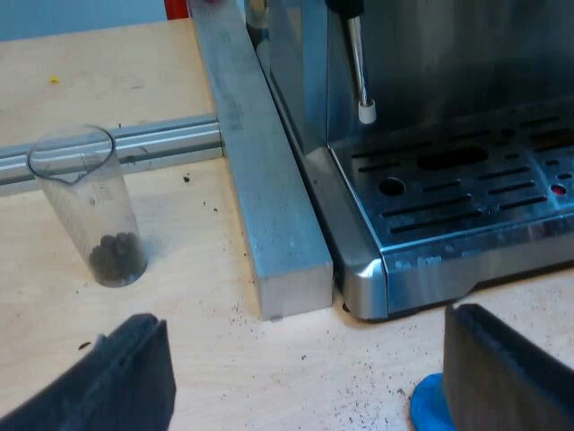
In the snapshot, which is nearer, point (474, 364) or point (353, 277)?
point (474, 364)

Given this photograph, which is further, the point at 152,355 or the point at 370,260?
the point at 370,260

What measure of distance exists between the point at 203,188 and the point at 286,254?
0.148 meters

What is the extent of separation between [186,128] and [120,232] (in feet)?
0.489

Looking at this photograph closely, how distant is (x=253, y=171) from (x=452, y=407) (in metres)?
0.310

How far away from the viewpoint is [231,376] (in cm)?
35.1

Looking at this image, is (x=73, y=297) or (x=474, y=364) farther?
(x=73, y=297)

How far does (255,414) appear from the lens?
0.334 meters

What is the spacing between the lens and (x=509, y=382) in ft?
0.303

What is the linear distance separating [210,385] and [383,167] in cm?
19.5

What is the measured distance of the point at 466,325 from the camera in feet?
0.352

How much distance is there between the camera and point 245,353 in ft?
1.188

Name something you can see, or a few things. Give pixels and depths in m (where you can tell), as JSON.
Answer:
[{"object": "clear measuring glass", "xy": [92, 208]}, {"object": "blue tamper", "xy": [430, 404], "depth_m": 0.318}, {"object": "espresso machine", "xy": [430, 135], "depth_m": 0.423}, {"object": "thinner rail", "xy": [134, 144], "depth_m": 0.466}, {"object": "thick aluminium bar", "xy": [256, 171], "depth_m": 0.410}]

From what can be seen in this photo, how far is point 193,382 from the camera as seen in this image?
349mm

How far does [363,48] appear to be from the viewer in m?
0.366

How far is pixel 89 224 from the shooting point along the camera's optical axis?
34.8cm

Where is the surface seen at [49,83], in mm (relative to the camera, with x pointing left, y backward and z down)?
(261, -587, -156)

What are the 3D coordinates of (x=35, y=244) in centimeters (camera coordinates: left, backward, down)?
(20.3, -43.1, 1.2)
